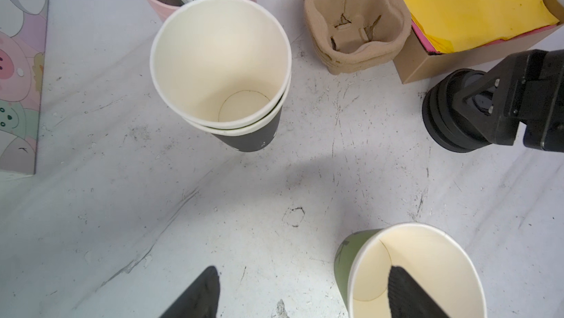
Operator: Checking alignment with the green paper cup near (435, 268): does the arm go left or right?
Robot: right
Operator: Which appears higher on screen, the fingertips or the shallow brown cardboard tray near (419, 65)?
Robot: The shallow brown cardboard tray near (419, 65)
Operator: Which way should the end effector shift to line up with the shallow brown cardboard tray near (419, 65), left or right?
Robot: right
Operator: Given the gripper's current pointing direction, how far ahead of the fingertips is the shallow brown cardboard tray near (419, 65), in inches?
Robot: 8.4
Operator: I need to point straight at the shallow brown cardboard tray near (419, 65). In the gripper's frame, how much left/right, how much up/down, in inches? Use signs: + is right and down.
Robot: (5.0, -1.9)
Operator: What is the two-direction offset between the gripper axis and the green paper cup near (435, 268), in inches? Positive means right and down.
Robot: (3.9, 2.8)
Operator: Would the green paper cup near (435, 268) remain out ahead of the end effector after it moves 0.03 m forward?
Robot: Yes
